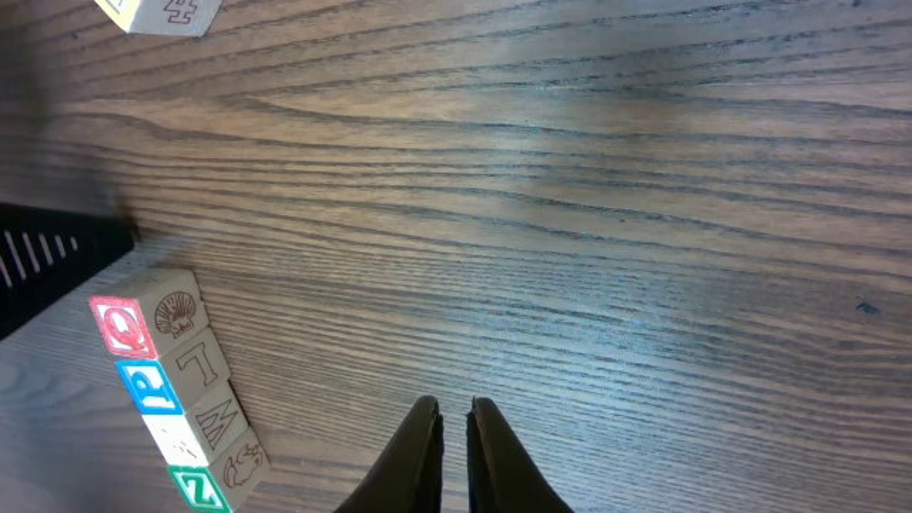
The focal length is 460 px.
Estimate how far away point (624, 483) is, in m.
0.181
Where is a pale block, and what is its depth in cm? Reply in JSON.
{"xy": [194, 433], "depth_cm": 21.2}
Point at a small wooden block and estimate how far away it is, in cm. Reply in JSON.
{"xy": [147, 311], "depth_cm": 19.1}
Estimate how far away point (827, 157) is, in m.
0.121
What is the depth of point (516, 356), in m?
0.175
